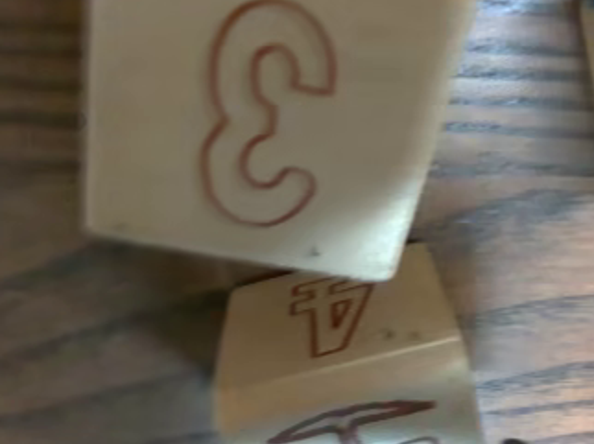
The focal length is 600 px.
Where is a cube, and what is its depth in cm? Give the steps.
Location: (347, 419)
Opposite edges: (224, 438), (471, 378)
Span in the image = sqrt((471 - 224)**2 + (438 - 378)**2) = 254 px
Actual span ~ 3.2 cm
Depth = focal length * actual span / span in the image = 600 * 3.2 / 254 = 7.6 cm
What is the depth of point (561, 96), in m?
0.08
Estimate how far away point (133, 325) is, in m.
0.10
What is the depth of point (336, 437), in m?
0.08
